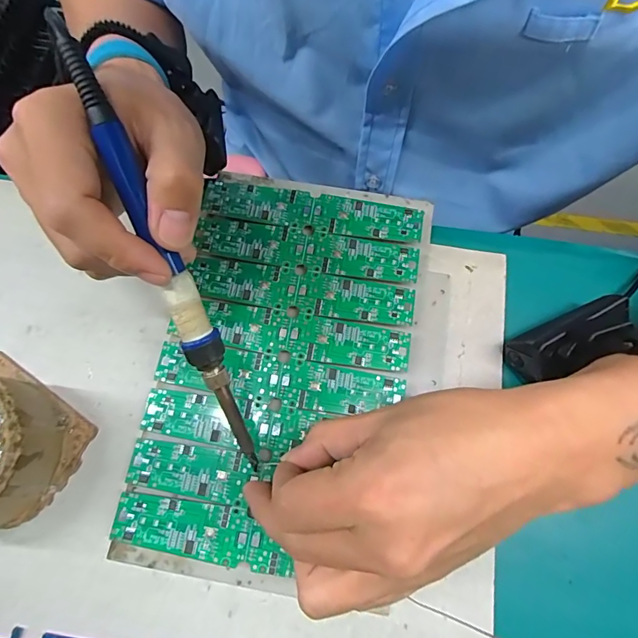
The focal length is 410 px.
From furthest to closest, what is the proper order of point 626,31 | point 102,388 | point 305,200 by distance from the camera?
point 305,200, point 102,388, point 626,31

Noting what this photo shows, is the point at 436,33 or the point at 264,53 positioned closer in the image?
the point at 436,33

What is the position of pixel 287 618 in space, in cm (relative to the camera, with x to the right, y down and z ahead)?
(-1.7, 16.0, 21.8)

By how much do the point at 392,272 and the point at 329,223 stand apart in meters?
0.054

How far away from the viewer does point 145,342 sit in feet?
0.860

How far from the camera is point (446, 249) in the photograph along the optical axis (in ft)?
0.918

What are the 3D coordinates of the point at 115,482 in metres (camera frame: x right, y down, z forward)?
(-0.119, 0.096, 0.239)

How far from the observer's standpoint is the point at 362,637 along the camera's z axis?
0.711 feet

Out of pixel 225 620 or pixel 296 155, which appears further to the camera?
pixel 296 155

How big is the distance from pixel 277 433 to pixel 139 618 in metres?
0.119

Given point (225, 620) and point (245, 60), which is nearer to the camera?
point (225, 620)

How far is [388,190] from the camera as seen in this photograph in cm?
35.2

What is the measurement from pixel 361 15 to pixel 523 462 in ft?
0.824

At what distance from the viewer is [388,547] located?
150 millimetres

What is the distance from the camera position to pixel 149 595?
222 millimetres

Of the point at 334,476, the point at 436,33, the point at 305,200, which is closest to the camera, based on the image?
the point at 334,476

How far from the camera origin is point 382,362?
0.249m

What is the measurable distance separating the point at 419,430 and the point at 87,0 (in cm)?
35.7

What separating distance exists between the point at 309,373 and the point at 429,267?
0.356 ft

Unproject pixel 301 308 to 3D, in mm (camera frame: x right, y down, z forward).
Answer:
(-11, -7, 260)

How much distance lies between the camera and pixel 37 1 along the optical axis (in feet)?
2.064

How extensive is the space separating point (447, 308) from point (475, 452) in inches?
4.78

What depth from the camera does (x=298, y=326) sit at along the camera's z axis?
0.841 feet
